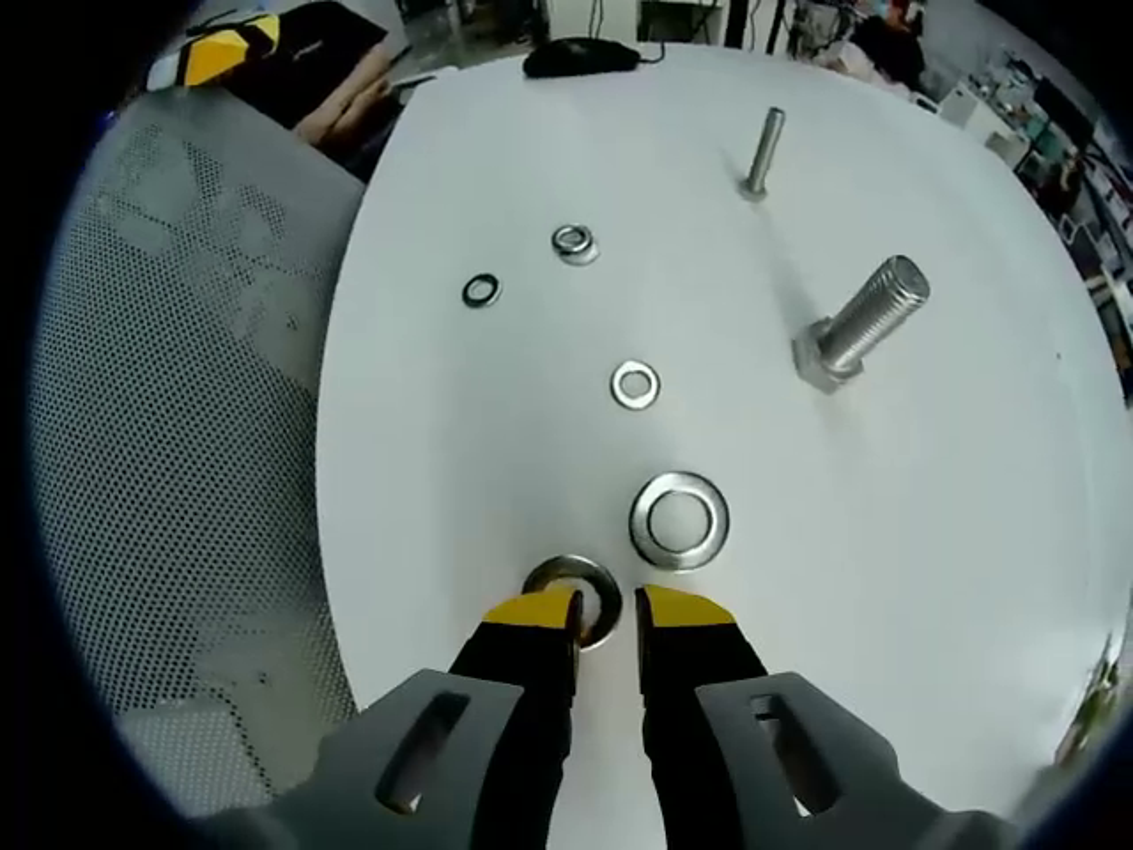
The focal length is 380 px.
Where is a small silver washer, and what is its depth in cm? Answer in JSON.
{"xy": [670, 482], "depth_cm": 13.3}
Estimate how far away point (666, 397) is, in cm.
14.2
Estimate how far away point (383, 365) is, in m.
0.155
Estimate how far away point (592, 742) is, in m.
0.105
